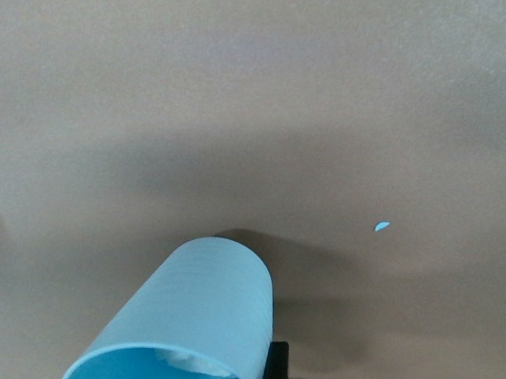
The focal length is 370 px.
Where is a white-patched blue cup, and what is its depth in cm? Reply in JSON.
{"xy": [195, 328], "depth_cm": 12.2}
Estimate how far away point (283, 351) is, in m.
0.152
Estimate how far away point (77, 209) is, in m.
0.206
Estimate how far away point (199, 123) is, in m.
0.175
